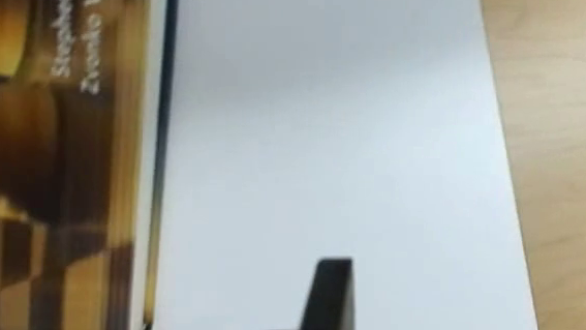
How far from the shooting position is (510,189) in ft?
1.103

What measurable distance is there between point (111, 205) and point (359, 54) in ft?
0.392

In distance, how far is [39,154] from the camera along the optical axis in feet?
1.047

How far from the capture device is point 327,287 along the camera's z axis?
14.1cm

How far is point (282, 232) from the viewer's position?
1.163 feet

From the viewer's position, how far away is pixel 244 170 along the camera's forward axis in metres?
0.349

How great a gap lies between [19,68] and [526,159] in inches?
12.30

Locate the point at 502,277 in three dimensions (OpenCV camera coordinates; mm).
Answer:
(99, 53, 347)

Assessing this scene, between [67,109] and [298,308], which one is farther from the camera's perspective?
[298,308]

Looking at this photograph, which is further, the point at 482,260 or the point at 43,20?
the point at 482,260

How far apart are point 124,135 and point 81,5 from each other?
5.1 centimetres

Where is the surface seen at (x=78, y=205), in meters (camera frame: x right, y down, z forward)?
(-0.084, 0.017, 0.320)

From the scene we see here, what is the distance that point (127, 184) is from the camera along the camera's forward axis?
1.037 feet

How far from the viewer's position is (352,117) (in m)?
0.337

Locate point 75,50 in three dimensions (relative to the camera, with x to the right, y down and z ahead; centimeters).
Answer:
(-8.2, -4.4, 31.2)

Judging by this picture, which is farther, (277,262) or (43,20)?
(277,262)

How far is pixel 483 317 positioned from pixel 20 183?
21.0cm

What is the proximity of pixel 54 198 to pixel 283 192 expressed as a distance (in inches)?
3.71

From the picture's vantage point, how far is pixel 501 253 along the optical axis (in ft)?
1.129

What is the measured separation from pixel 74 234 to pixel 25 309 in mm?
40

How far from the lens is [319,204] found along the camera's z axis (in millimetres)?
349
